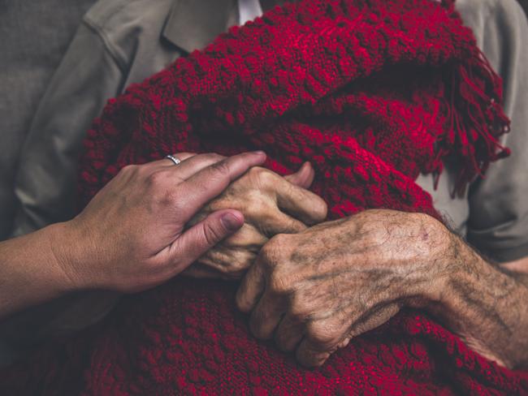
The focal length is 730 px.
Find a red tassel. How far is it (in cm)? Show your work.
Pixel: (475, 119)
Endpoints: (462, 194), (478, 49)
Apparent size = √((478 − 462)² + (194 − 49)²) = 146 px
Real size ≈ 14.0 cm
Depth = focal length × real size ÷ apparent size = 730 × 14.0 ÷ 146 = 70.0 cm
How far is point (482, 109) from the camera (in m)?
0.704
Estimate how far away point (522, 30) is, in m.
0.756
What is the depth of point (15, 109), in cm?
85.4
